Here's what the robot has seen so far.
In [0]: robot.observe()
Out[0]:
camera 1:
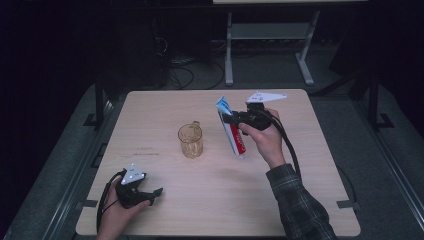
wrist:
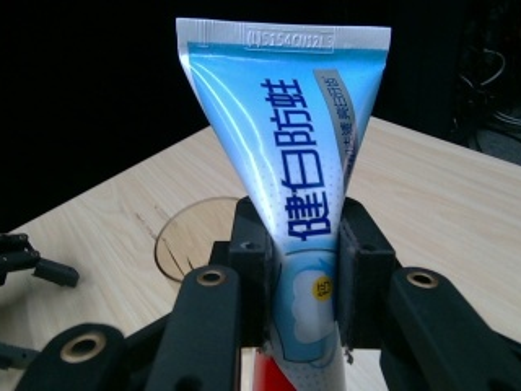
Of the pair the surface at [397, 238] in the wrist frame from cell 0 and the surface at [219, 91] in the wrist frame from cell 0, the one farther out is the surface at [397, 238] in the wrist frame from cell 0.
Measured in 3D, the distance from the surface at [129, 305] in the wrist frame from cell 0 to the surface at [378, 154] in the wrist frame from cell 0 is 0.325 meters.
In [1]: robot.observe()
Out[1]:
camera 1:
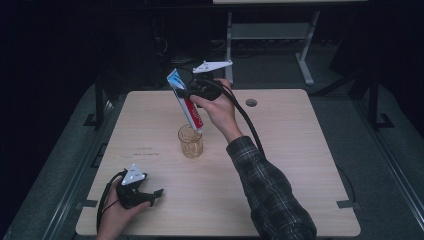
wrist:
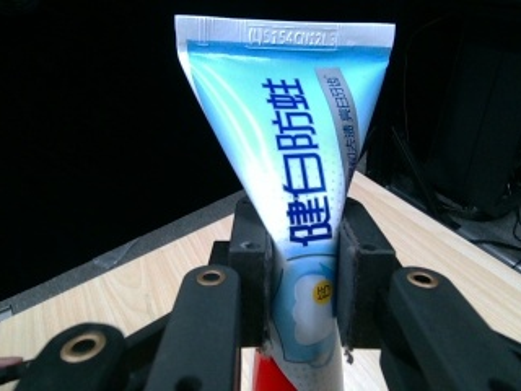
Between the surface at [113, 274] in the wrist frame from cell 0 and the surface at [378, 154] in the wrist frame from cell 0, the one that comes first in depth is the surface at [113, 274] in the wrist frame from cell 0.
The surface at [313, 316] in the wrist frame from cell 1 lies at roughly 0.084 meters from the camera.
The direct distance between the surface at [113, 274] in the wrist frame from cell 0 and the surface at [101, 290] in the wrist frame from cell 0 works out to 0.020 meters.
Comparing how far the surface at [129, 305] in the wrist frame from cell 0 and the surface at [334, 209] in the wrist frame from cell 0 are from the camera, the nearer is the surface at [334, 209] in the wrist frame from cell 0.
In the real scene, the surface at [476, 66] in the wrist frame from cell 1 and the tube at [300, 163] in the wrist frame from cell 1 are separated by 1.223 meters, point to point.
